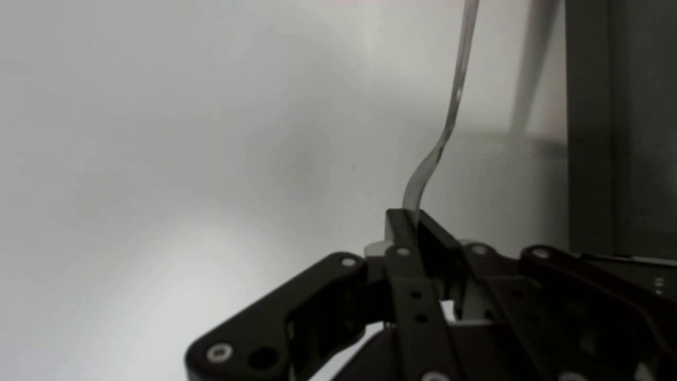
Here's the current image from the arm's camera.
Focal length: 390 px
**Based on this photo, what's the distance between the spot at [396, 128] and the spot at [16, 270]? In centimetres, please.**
20.3 centimetres

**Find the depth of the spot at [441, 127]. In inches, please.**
9.2 inches

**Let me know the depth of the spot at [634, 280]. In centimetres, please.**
18.3 centimetres

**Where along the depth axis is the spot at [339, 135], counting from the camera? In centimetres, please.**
21.8 centimetres

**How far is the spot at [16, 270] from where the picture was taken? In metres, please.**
0.180 metres

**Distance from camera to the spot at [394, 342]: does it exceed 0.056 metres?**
yes

